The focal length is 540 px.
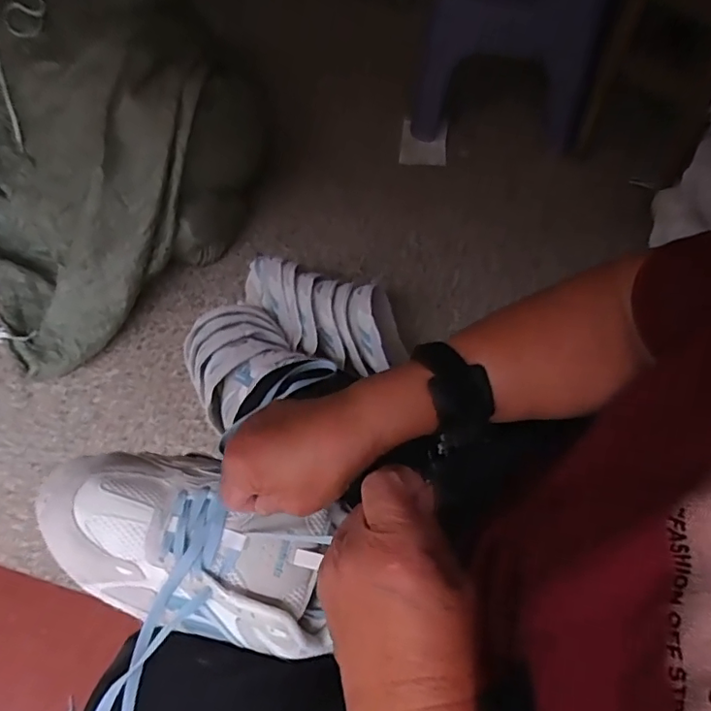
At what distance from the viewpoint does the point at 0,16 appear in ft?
3.44

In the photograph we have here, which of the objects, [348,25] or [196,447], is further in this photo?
[348,25]

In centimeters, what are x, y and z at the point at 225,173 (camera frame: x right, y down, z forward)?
(-27.3, -38.3, 113.8)

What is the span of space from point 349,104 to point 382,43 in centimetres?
22.3

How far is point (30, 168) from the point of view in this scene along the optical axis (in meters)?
1.01

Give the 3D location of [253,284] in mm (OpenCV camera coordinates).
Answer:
(-187, -130, 993)

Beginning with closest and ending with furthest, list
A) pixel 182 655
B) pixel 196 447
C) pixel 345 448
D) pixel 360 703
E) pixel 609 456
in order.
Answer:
1. pixel 360 703
2. pixel 609 456
3. pixel 345 448
4. pixel 182 655
5. pixel 196 447

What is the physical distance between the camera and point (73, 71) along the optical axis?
1.01 meters

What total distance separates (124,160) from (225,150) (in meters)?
0.21

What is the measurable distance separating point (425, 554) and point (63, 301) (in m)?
0.98

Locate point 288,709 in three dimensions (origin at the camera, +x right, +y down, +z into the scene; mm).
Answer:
(-43, 225, 346)

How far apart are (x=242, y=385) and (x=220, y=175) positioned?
21.47 inches

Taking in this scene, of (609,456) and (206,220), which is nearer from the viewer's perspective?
(609,456)

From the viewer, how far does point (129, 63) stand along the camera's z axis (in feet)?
3.37

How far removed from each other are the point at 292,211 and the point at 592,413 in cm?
96.2

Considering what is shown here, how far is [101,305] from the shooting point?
1.02 meters

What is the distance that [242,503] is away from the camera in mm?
351

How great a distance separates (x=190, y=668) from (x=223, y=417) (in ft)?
1.57

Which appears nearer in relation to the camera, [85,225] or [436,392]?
[436,392]

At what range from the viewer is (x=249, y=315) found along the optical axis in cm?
90.1

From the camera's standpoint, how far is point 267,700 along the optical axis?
13.81 inches

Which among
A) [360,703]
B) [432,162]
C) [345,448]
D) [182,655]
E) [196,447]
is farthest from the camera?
[432,162]

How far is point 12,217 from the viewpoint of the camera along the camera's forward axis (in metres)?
1.07
